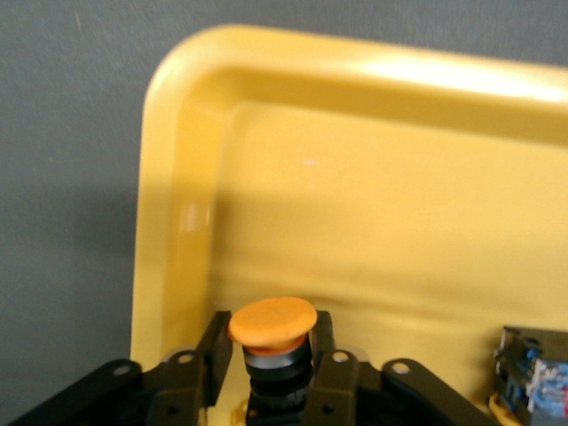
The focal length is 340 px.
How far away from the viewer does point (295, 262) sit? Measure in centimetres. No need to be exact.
17 cm
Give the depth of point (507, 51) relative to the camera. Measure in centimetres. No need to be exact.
15 cm
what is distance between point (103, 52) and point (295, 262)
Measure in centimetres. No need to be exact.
14 cm
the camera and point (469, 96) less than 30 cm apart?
Yep
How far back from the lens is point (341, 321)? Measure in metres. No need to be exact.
0.18 m
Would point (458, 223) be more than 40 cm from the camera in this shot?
Nope
